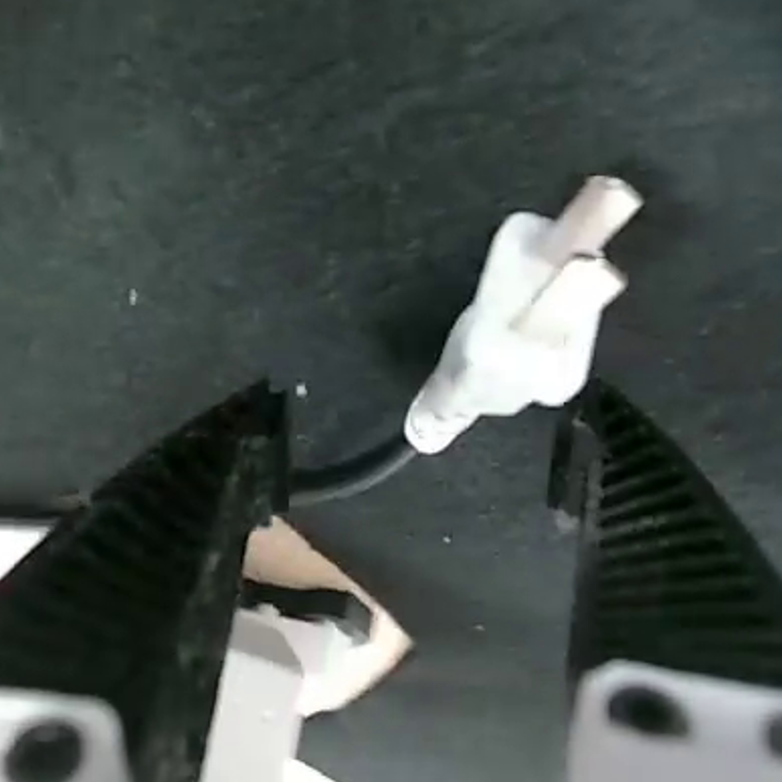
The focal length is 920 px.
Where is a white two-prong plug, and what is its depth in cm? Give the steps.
Location: (520, 346)
Endpoints: (477, 295), (593, 352)
Apparent size = sqrt((593 - 477)^2 + (352 - 295)^2) = 129 px
True size ≈ 1.6 cm
Depth = focal length * true size / apparent size = 920 * 1.6 / 129 = 11.4 cm
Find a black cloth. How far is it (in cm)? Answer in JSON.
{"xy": [124, 118], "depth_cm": 11.4}
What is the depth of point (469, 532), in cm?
17.6
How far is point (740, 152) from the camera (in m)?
0.103
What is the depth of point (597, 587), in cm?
9.4
